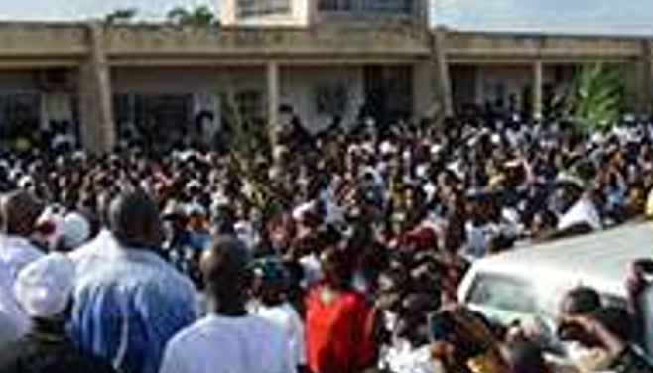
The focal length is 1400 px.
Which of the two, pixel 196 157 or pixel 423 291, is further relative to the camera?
pixel 196 157

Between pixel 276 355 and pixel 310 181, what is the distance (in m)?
9.01

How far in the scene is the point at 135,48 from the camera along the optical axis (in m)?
24.1

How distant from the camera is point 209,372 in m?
3.93

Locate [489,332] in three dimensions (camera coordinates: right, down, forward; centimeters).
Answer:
(59, 53, 501)

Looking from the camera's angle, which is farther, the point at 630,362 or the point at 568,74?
the point at 568,74

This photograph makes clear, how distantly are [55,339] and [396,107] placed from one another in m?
28.5

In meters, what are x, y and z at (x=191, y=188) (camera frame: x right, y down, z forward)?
(-1.26, 0.02, 12.98)

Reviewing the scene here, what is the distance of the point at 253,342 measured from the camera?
4.02 m

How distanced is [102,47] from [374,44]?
812cm

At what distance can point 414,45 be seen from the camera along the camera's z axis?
30902 mm

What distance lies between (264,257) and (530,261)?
269cm

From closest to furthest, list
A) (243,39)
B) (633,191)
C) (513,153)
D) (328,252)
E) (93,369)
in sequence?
(93,369) → (328,252) → (633,191) → (513,153) → (243,39)

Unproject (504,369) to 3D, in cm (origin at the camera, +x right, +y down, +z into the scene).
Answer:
(59, 61, 464)

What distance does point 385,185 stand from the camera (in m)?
14.4

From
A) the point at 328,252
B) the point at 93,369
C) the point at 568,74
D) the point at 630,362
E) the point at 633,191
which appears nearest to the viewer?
the point at 93,369

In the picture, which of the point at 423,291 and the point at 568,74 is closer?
the point at 423,291

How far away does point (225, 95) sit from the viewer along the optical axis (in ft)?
85.8

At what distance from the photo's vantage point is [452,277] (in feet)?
24.7

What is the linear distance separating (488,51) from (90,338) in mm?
29401

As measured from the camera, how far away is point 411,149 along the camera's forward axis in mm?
18210

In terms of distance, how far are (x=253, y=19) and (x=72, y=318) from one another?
116ft

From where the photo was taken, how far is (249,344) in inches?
158
